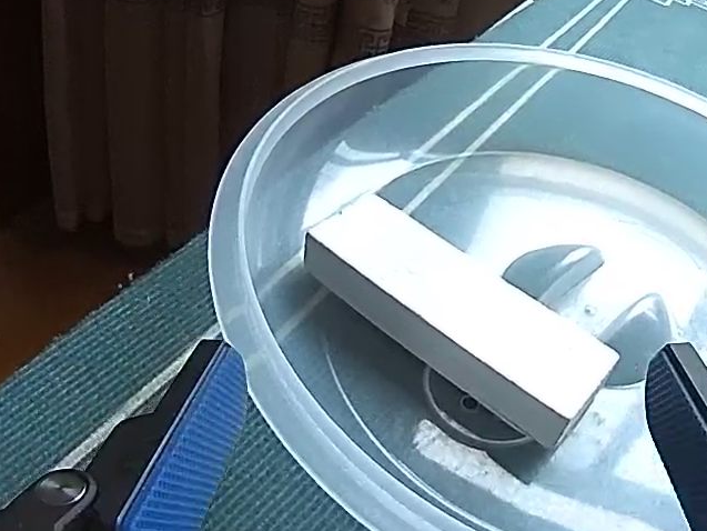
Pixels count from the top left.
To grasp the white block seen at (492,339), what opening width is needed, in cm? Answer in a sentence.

To fit around the white block seen at (492,339), the fingers should spread 3.1 cm.

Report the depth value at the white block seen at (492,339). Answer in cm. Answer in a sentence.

The distance from the camera to the white block seen at (492,339) is 16.8 cm.

